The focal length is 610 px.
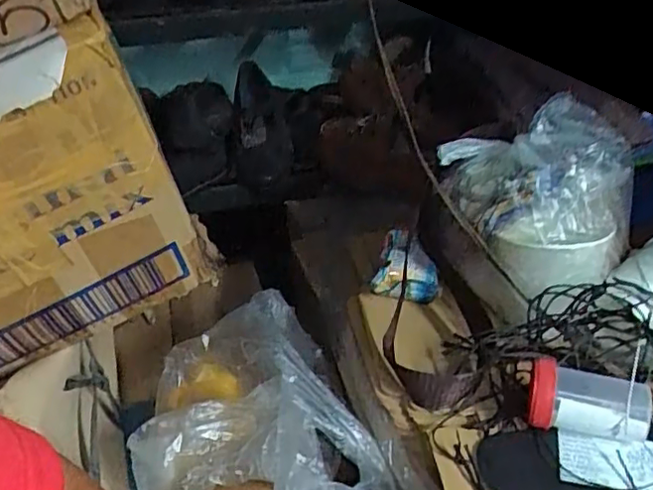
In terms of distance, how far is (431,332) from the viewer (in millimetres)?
474

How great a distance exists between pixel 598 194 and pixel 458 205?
10.1 centimetres

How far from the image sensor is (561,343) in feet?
1.394

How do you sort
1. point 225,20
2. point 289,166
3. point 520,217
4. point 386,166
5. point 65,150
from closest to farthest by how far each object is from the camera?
point 65,150 < point 520,217 < point 225,20 < point 386,166 < point 289,166

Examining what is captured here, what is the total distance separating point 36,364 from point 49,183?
158 millimetres

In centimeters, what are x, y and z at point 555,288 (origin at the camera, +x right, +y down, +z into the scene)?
(16.3, 3.1, 43.3)

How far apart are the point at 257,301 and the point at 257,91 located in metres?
0.506

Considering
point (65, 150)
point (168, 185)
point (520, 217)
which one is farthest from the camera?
point (520, 217)

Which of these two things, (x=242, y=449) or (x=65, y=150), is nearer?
(x=65, y=150)

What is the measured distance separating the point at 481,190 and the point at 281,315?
18.5cm

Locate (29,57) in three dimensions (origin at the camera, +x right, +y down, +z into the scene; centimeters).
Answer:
(-15.0, -9.5, 30.7)

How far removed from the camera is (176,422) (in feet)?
1.504

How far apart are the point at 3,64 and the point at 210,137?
1.507ft

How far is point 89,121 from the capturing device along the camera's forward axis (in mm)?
335

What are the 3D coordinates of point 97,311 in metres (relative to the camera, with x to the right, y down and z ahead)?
(-0.161, 0.047, 0.427)

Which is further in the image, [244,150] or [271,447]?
[244,150]

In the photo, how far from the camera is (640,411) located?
1.221ft

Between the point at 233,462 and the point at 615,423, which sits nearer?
the point at 615,423

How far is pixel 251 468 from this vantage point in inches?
16.35

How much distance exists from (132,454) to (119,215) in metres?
0.180

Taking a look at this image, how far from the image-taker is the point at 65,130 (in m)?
0.331

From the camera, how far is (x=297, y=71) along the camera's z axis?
99.9 cm

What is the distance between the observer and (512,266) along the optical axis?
451 mm
